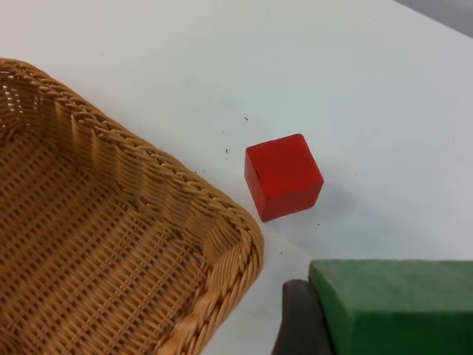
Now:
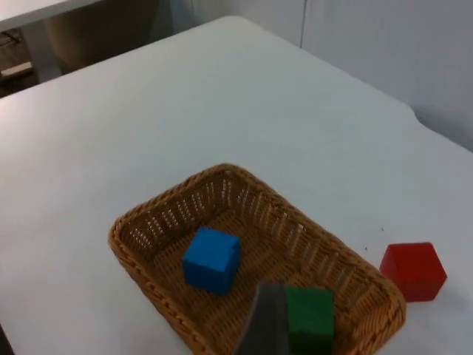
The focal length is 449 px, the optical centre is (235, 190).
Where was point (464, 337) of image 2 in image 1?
[352, 251]
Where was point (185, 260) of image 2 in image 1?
out of view
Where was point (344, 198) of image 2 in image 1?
[196, 82]
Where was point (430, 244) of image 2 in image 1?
[300, 137]
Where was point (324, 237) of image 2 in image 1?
[150, 158]
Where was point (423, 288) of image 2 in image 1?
[294, 200]
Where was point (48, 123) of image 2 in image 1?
out of view
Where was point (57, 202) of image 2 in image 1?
out of view
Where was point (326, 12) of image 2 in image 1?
out of view
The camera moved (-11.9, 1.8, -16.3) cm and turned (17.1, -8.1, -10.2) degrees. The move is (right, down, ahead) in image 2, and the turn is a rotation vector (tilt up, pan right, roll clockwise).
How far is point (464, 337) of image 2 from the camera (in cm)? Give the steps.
Same point in image 1: (352, 251)
Lens distortion: small
Without the rotation = (352, 251) rotated by (-17.1, 8.1, 10.2) degrees = (411, 435)
Disparity in y = 435 - 337 = 98 px
Pixels from centre = 435 - 190 = 245 px
Depth = (focal length * move down - pixels from centre * move ahead) / disparity = (449 * 1.8 - 245 * (-16.3)) / 98 = (808.2 - (-3993.5)) / 98 = 4801.7 / 98 = 49.0 cm
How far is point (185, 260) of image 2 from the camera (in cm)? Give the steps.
Same point in image 1: out of view, so can't triangulate
Depth ≈ 49.1 cm
